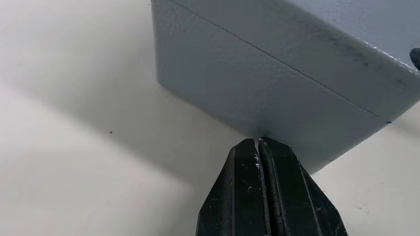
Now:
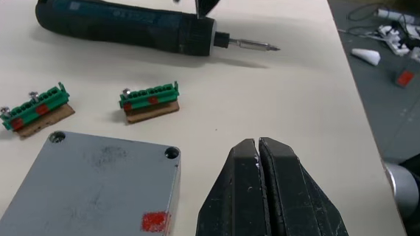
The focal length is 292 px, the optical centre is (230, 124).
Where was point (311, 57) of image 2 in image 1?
out of view
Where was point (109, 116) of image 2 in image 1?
out of view
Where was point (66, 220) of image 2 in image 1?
out of view
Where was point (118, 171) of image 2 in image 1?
out of view
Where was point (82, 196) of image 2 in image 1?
out of view
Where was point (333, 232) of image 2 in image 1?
on the gripper
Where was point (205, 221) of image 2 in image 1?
on the gripper
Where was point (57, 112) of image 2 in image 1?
out of view
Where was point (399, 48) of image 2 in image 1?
out of view
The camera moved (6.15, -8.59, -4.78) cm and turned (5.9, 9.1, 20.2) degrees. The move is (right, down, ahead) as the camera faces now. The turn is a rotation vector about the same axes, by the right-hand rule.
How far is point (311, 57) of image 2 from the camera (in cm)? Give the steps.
In image 1: out of view, so can't triangulate
Depth ≈ 31.0 cm
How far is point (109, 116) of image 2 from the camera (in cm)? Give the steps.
In image 1: out of view, so can't triangulate
Depth ≈ 22.5 cm
